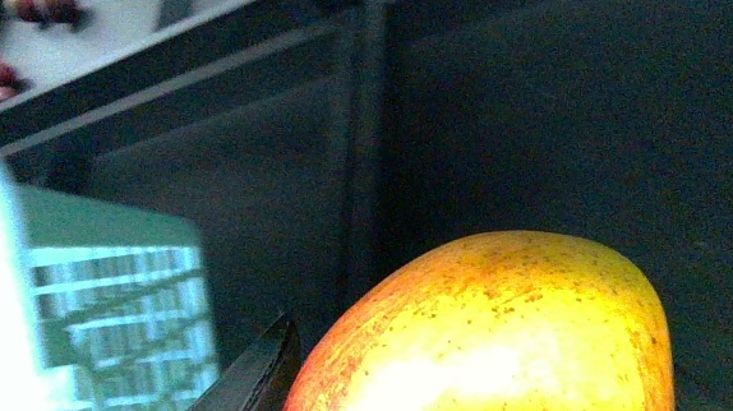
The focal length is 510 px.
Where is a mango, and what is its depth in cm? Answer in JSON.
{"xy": [492, 373], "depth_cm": 6.0}
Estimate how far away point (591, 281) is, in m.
0.068
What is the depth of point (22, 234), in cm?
16.1
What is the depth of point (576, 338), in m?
0.062
